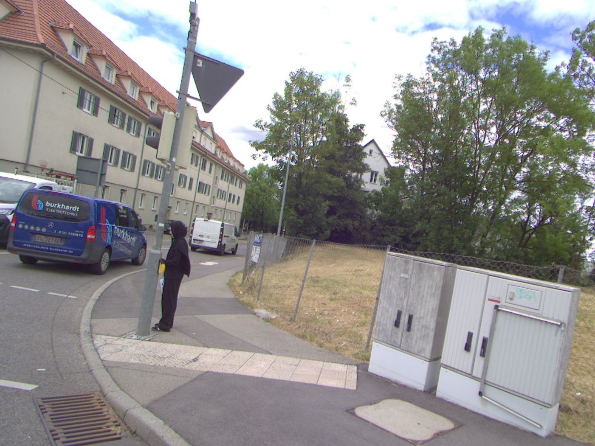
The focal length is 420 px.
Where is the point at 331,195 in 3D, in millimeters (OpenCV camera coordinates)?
(2531, -1903, 30391)

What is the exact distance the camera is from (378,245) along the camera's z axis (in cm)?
3296

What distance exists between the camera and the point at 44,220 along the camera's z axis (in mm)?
9975

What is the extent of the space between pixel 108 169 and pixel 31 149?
828 cm

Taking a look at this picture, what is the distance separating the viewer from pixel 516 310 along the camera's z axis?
3799 millimetres

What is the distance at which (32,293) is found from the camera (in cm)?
795

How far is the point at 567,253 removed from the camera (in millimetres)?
31274

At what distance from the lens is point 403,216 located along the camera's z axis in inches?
1312

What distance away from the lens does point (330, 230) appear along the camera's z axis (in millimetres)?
29796

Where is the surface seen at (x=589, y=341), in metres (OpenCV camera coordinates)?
(5.18, 2.01, 6.90)

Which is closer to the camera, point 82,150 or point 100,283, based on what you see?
point 100,283

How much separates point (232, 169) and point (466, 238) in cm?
4660

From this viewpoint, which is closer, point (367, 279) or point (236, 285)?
point (236, 285)

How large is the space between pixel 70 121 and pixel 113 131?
16.9ft

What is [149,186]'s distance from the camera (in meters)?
41.8

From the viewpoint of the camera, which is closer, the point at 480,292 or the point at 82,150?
the point at 480,292

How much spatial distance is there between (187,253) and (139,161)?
35.5 metres

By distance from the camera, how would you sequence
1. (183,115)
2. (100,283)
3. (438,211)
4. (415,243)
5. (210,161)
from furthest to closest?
(210,161) → (415,243) → (438,211) → (100,283) → (183,115)

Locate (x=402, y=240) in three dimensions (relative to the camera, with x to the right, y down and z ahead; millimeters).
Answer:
(8544, 1358, 33213)

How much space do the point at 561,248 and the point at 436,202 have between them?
45.8ft

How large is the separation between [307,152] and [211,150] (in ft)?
121

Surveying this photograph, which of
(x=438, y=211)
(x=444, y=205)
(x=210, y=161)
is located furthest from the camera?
(x=210, y=161)

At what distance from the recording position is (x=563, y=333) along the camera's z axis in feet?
11.4
